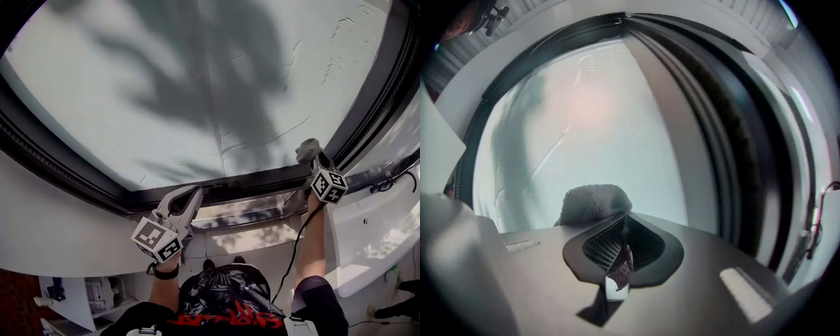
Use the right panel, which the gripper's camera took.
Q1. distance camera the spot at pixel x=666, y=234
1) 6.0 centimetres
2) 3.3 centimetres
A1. 1

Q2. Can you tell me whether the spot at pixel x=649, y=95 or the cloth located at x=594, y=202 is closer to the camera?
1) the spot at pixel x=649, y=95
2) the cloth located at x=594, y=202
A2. 2

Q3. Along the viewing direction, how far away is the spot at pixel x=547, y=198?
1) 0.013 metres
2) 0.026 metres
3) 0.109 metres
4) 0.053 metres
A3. 3

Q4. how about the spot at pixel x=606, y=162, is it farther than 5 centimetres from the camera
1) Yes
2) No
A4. 1

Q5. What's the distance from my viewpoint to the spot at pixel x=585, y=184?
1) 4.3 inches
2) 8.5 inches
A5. 1

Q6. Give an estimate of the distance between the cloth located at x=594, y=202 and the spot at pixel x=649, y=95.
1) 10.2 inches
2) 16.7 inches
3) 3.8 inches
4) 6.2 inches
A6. 4

